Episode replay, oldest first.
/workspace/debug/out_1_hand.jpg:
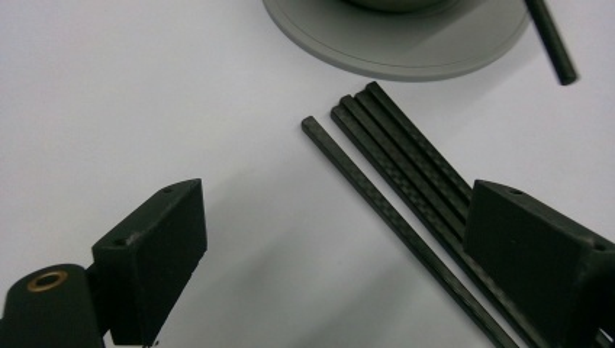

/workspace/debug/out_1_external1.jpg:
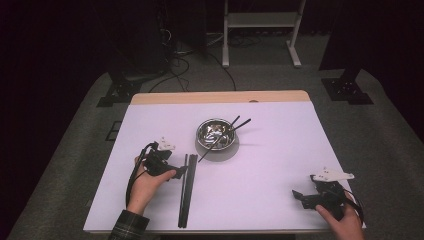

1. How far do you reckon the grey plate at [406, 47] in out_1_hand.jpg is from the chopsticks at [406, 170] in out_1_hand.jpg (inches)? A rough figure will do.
Approximately 3 inches.
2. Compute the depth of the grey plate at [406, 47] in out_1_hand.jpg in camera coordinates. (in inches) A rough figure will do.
Roughly 6 inches from the viewpoint.
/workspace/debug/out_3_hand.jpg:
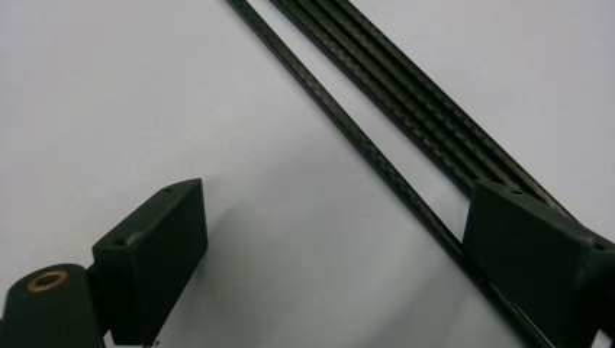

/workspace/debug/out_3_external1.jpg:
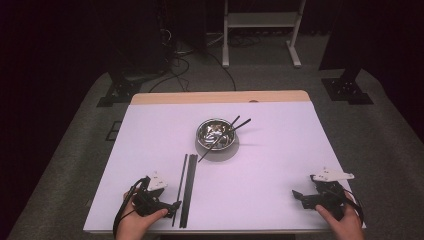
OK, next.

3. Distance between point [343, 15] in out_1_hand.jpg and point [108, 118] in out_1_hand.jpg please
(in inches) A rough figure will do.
Best guess: 5 inches.
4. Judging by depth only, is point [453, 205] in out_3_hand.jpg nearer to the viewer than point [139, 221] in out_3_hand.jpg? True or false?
false
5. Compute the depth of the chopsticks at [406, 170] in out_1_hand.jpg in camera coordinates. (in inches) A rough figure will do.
About 5 inches from the camera.
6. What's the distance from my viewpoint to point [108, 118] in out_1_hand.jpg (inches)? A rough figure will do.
The depth is 6 inches.
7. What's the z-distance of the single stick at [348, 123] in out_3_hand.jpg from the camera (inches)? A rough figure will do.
Around 5 inches.
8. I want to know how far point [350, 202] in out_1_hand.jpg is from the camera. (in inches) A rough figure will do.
The camera is 5 inches from point [350, 202] in out_1_hand.jpg.
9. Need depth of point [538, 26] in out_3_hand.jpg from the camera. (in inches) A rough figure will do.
5 inches.
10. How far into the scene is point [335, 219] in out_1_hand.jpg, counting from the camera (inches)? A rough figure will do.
Depth: 5 inches.
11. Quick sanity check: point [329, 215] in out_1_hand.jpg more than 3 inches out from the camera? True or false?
true
